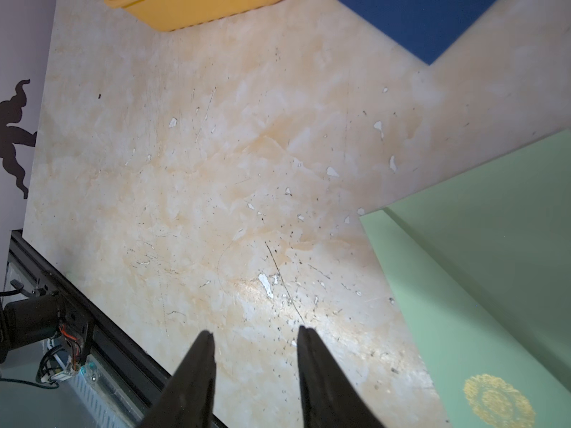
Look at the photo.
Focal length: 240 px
what's the forward distance to the light green envelope near (496, 278) from the fingertips along the approach axis
Answer in cm. Digits only.
4.3
The light green envelope near (496, 278) sits on which side of the fingers, left or right?
right
